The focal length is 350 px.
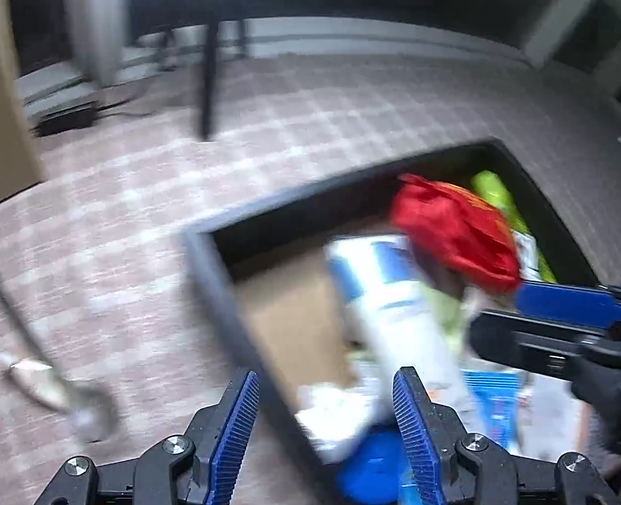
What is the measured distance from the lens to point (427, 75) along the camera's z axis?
0.471 meters

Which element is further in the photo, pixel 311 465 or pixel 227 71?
pixel 227 71

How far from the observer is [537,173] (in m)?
0.427

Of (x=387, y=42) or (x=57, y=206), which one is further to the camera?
(x=387, y=42)

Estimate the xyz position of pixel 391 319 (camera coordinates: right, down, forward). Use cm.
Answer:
(4.5, 3.7, 19.2)

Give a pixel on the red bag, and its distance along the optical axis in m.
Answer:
[453,234], 0.201 m

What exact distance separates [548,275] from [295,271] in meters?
0.245

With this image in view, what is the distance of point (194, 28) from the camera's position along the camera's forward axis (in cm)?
36.4

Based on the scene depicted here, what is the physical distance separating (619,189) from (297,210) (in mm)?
745

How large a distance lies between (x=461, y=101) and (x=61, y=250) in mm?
526

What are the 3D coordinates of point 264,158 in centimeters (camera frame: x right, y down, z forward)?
(-4.2, -8.5, 30.9)

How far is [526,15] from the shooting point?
56.9 cm

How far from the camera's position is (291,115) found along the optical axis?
34.6 centimetres

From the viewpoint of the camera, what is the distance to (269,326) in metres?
0.233

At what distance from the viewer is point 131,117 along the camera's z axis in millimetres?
302

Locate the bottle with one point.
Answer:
(402, 308)

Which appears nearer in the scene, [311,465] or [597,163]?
[311,465]

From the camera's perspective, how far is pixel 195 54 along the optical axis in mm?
368

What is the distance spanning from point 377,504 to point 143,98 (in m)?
0.410
